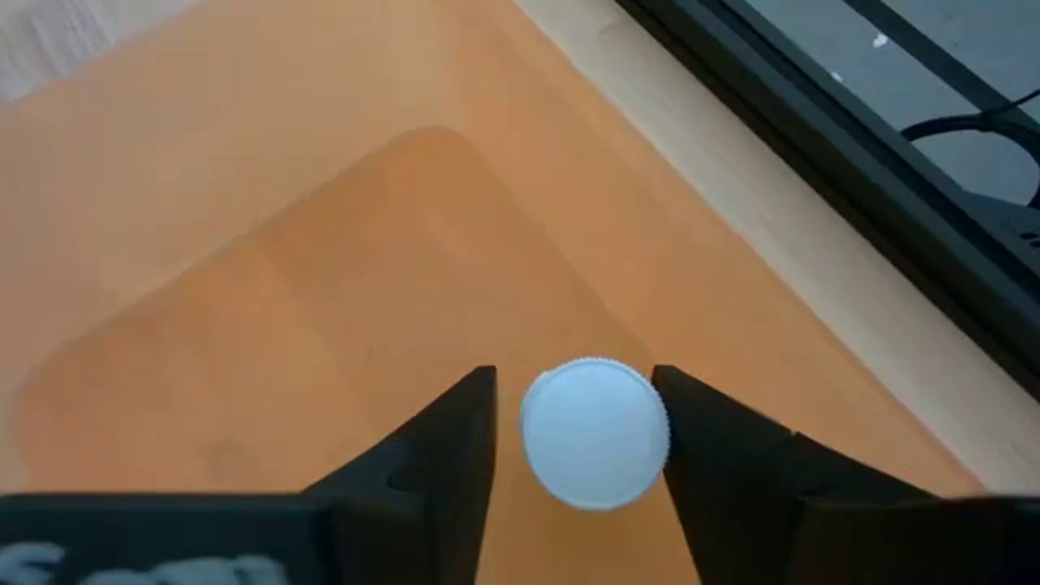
Query: will need to grip the white cap, how wide is it
Result: About 2.5 centimeters
Query: I want to know how far the white cap is from the camera.
Result: About 9.1 centimeters
